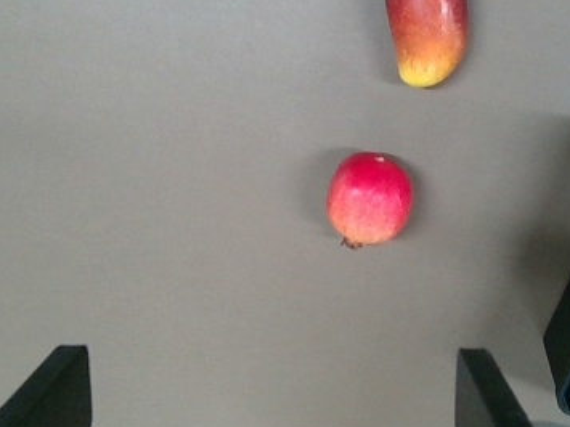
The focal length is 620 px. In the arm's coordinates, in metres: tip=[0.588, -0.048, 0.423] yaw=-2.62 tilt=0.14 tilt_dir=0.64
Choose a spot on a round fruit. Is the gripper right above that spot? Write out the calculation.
Round fruit: pixel (368, 190)
Going straight down, the gripper lands at: (362, 172)
Offset right in the image ~ 0.005 m
Offset up in the image ~ -0.015 m
Image right, in the arm's axes = (cos(yaw), sin(yaw)) = (cos(-2.62), sin(-2.62)) = (-0.867, -0.498)
Image up, in the arm's axes = (-sin(yaw), cos(yaw)) = (0.498, -0.867)
Move = offset right * image right + offset up * image up = 0.005 * (-0.867, -0.498) + (-0.015) * (0.498, -0.867) = (-0.012, 0.011) m
Goal = tip + move = (0.588, -0.048) + (-0.012, 0.011) = (0.576, -0.037) m
Length of the move = sqrt((-0.012)**2 + 0.011**2) = 0.016 m
Lined up (within 0.02 m)? 0.016 < 0.02, so yes
